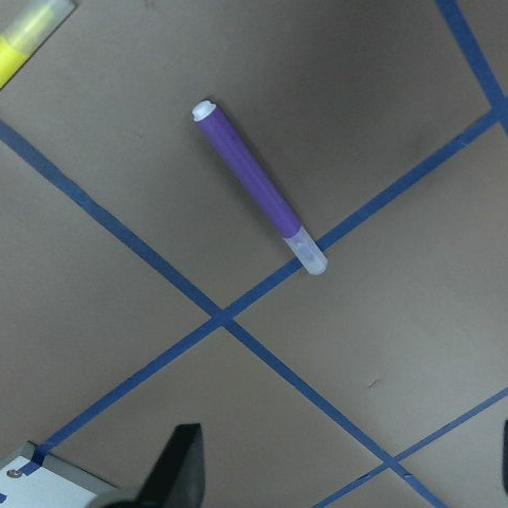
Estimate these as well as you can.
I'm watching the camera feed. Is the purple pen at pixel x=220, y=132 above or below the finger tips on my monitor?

above

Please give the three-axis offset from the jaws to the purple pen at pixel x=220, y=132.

left 2.6 inches; up 4.5 inches; forward 5.4 inches

